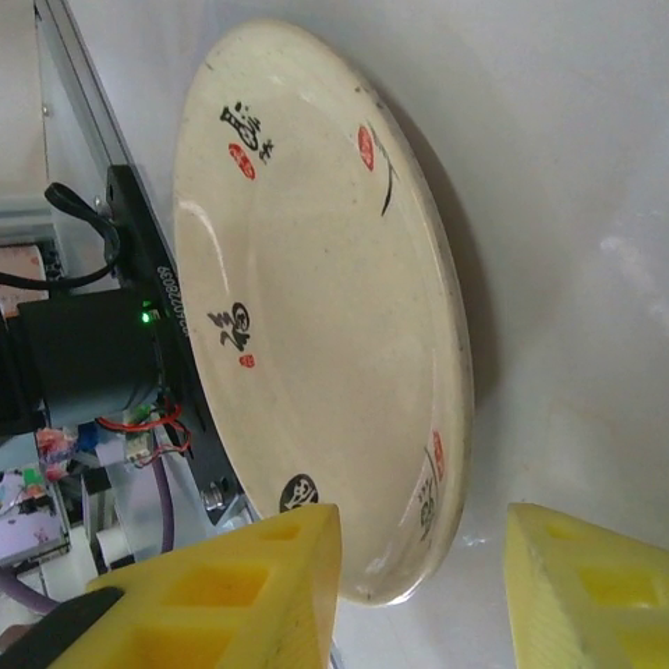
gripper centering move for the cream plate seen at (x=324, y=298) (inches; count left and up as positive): +1, +1
